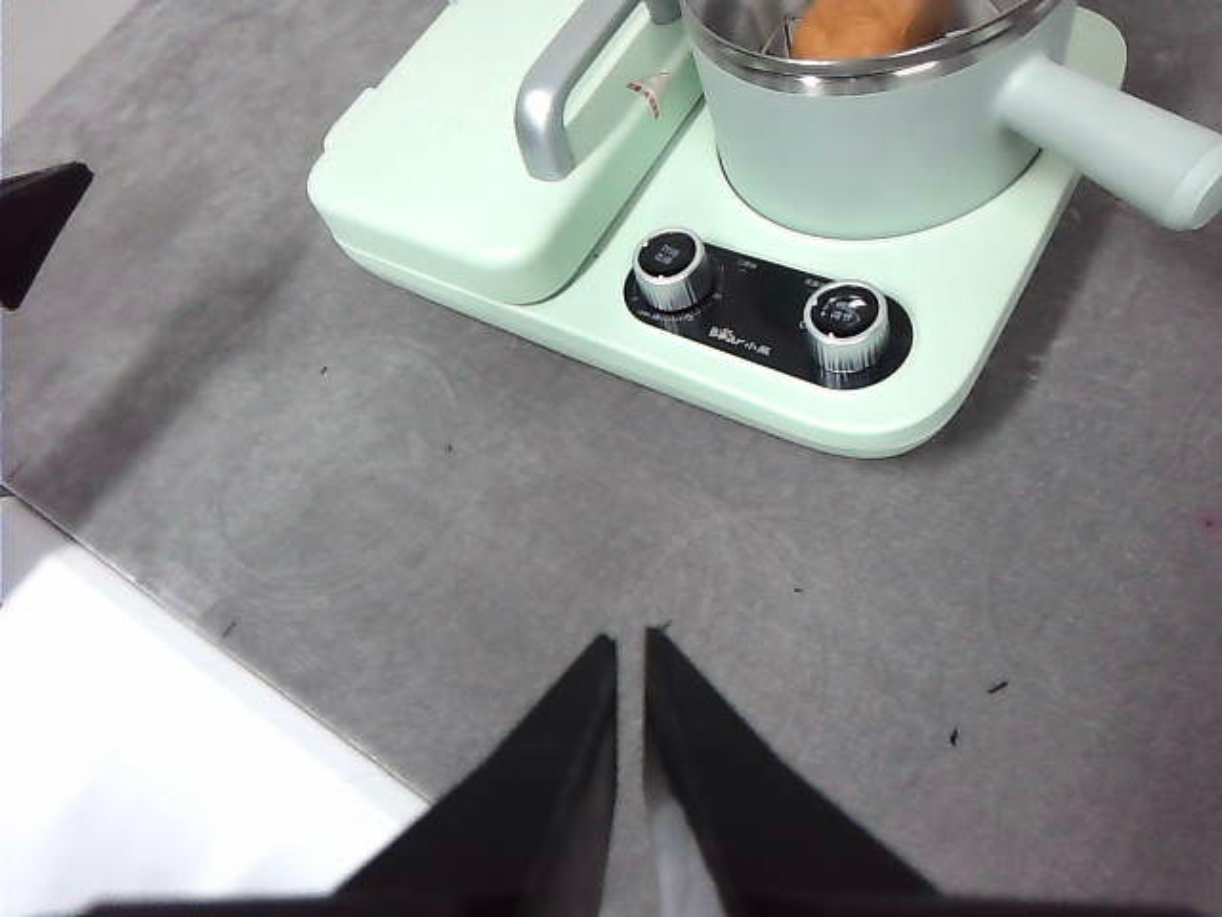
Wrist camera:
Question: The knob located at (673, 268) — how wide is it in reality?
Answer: ~3.3cm

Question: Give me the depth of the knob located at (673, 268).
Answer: ~38.2cm

